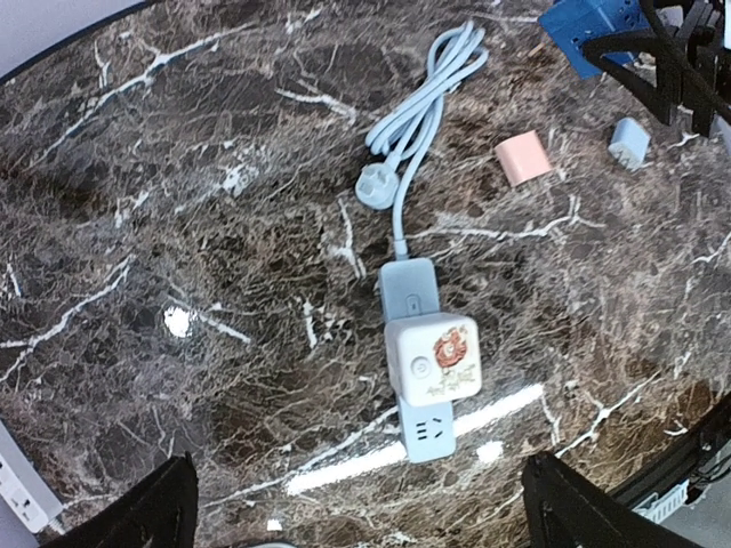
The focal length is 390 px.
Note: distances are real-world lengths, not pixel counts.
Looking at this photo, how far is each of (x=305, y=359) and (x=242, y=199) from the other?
0.488ft

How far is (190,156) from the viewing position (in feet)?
1.066

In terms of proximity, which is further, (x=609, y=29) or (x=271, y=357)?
(x=271, y=357)

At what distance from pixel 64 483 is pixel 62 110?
399 mm

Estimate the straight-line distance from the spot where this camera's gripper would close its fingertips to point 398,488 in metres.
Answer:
0.284

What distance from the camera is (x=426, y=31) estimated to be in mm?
352

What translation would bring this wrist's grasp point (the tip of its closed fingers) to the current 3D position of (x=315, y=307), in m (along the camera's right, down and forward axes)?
(-0.036, -0.027, 0.239)

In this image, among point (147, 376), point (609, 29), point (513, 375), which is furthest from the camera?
point (513, 375)

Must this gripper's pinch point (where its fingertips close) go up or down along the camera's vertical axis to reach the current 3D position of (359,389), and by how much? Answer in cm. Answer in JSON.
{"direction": "down", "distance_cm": 4.6}

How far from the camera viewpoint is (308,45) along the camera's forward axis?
339 mm

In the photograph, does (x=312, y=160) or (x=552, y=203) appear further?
(x=552, y=203)

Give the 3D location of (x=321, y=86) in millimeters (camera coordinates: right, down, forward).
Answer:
(-32, -178, 339)

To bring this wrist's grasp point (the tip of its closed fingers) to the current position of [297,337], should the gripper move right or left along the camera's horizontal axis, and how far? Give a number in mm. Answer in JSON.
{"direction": "left", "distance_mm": 52}

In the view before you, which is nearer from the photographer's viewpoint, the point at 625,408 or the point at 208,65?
the point at 208,65

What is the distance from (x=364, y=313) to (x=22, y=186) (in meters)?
0.385

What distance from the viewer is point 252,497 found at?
0.319 meters

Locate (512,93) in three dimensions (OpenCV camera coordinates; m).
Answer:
(0.164, -0.191, 0.359)

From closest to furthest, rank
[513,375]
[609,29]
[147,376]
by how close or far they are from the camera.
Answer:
[609,29], [147,376], [513,375]

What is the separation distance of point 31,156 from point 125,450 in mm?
321

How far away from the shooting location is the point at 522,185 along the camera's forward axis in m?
0.355

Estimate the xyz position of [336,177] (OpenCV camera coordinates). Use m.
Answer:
(-0.017, -0.086, 0.337)

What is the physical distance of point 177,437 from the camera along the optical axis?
315 mm

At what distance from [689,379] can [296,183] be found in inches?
21.21

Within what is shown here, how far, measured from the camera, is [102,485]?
0.303 metres

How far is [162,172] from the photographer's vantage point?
1.056 ft

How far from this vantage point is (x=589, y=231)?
1.188ft

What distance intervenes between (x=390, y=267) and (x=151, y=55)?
1.066 ft
